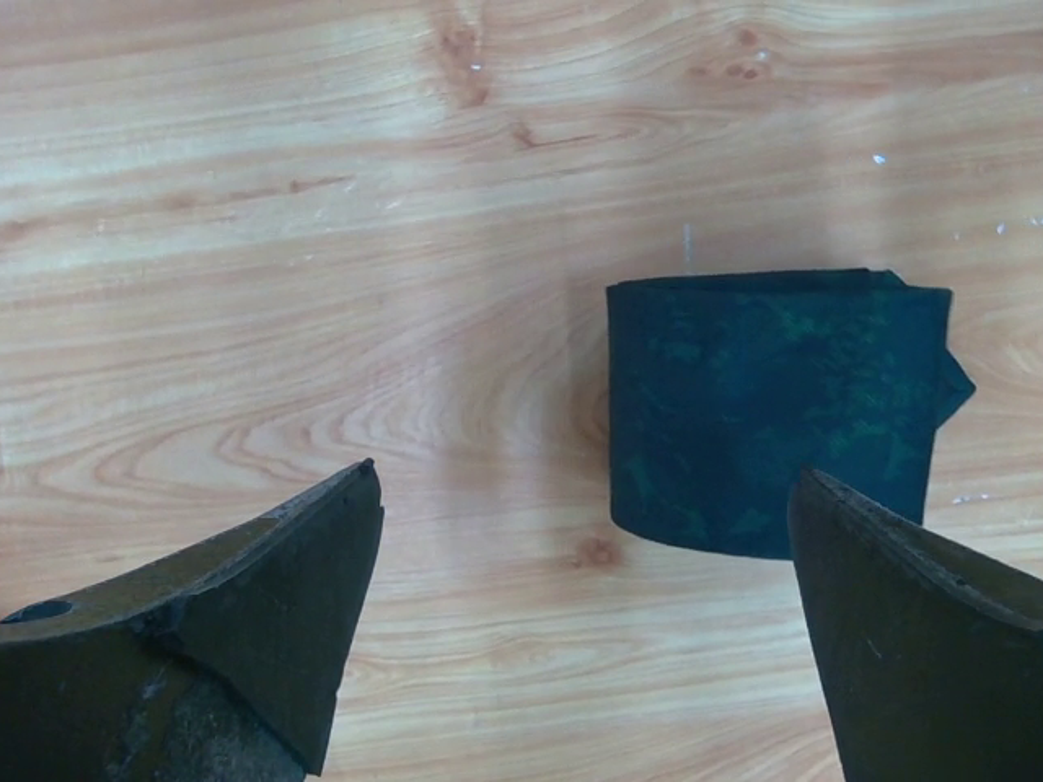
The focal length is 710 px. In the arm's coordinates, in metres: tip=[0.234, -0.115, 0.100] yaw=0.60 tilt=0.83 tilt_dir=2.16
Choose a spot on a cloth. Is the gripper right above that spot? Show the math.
Cloth: pixel (787, 370)
Spot straight below the gripper: (583, 432)
Offset right in the picture ≈ 0.050 m
Offset up in the picture ≈ 0.023 m
Picture right, in the arm's axes = (cos(yaw), sin(yaw)) = (cos(0.60), sin(0.60)) = (0.825, 0.565)
Picture up, in the arm's axes = (-sin(yaw), cos(yaw)) = (-0.565, 0.825)
Move = offset right × picture right + offset up × picture up = 0.050 × (0.825, 0.565) + 0.023 × (-0.565, 0.825) = (0.028, 0.047) m
Target = tip + move = (0.234, -0.115) + (0.028, 0.047) = (0.262, -0.068) m
Distance to move = √(0.028² + 0.047²) = 0.055 m
Lined up (within 0.02 m)? 0.055 ≥ 0.02, so no
